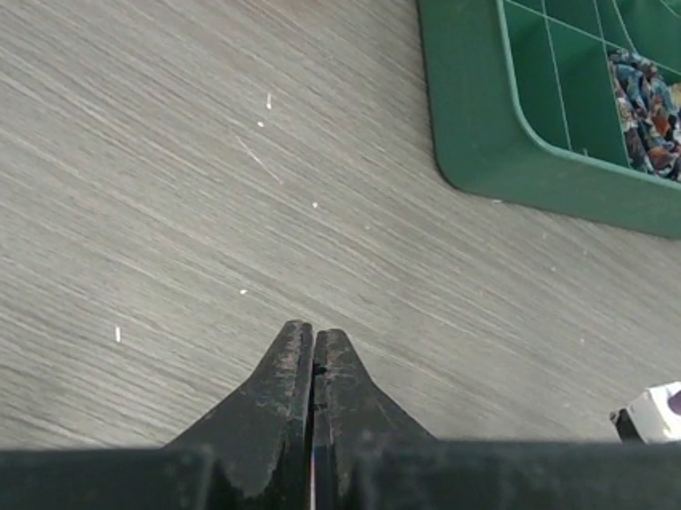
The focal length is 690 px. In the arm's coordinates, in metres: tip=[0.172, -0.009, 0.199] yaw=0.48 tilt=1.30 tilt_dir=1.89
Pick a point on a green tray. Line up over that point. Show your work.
Green tray: at (518, 143)
Where the gripper would land: (88, 445)
Offset right in the image ≈ 0.200 m
Offset up in the image ≈ 0.174 m
Image right, in the arm's axes = (cos(yaw), sin(yaw)) = (cos(0.48), sin(0.48)) = (0.887, 0.462)
Image up, in the arm's axes = (-sin(yaw), cos(yaw)) = (-0.462, 0.887)
Move = offset right * image right + offset up * image up = 0.200 * (0.887, 0.462) + 0.174 * (-0.462, 0.887) = (0.097, 0.247) m
Goal = tip + move = (0.172, -0.009) + (0.097, 0.247) = (0.269, 0.238) m
Length of the move = sqrt(0.097^2 + 0.247^2) = 0.265 m
Lined up before moving (within 0.02 m)? 0.265 >= 0.02, so no
